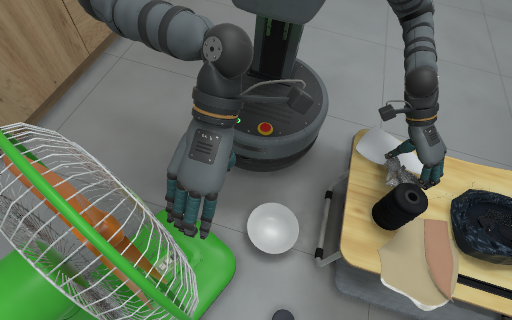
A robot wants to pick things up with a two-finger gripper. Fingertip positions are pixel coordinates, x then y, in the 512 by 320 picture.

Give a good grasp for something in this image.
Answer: [[389, 187], [420, 220]]

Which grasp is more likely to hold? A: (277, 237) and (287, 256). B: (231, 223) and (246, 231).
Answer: A

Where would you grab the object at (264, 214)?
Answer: [[281, 234], [298, 242]]

